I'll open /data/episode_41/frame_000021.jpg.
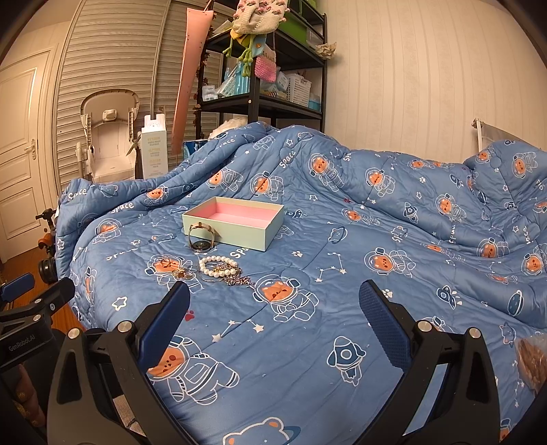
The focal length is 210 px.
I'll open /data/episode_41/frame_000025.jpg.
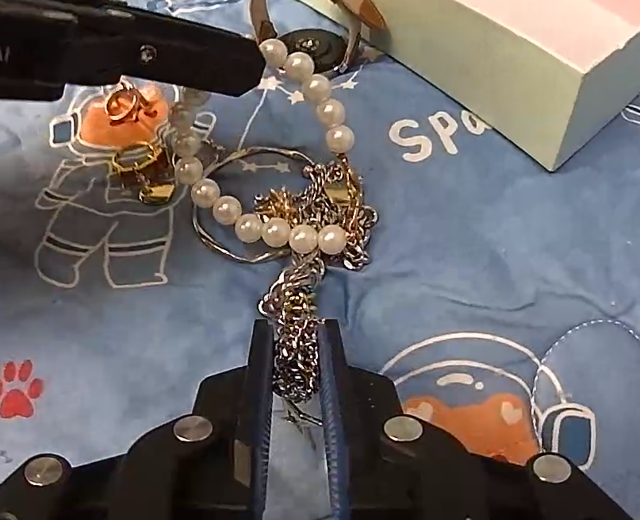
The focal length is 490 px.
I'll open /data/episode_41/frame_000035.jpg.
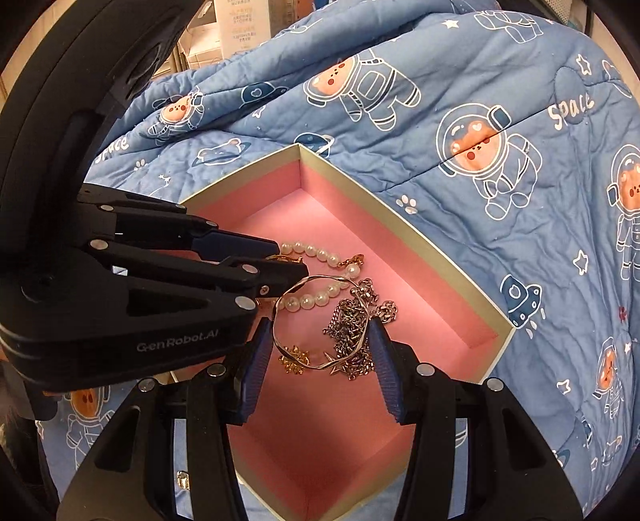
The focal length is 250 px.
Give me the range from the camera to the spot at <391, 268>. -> 17.3 centimetres
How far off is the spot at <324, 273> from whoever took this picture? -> 17.2 centimetres
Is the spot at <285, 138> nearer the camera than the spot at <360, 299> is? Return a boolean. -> false
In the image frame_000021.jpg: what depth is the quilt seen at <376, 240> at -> 43.9 centimetres
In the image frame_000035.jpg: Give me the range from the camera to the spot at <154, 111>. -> 23.5 centimetres
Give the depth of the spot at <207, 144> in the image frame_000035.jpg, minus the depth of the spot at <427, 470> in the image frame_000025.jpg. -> 18.0 centimetres
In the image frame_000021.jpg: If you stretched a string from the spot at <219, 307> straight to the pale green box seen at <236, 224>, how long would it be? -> 18.1 centimetres
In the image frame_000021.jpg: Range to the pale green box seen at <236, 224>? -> 40.8 centimetres
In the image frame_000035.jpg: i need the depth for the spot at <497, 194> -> 16.6 centimetres
